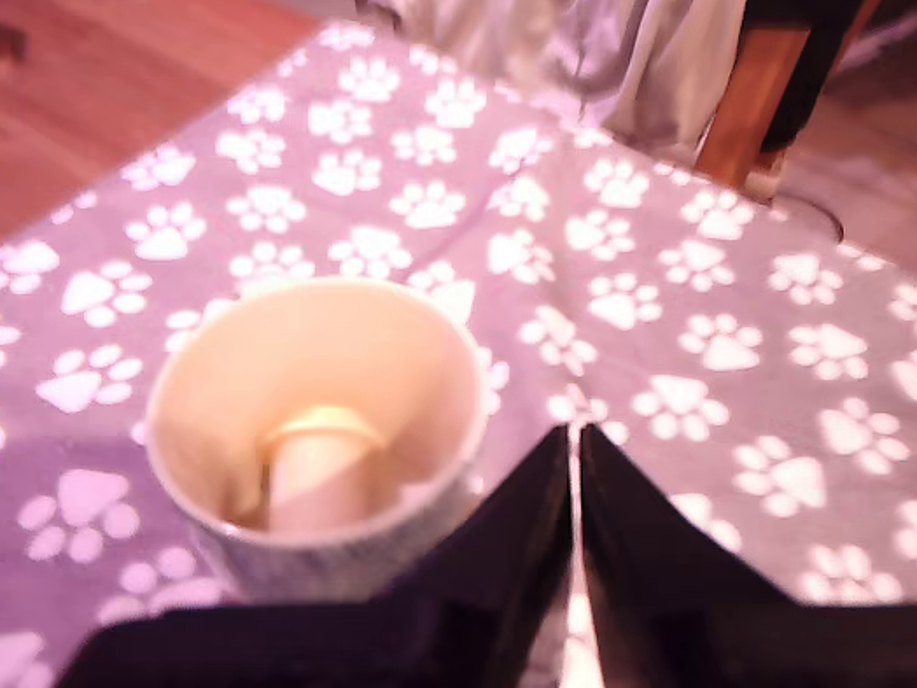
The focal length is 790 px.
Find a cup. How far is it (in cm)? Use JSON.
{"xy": [366, 345], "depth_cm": 23.8}
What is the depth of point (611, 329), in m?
0.328
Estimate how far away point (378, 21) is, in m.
0.636
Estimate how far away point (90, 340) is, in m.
0.297
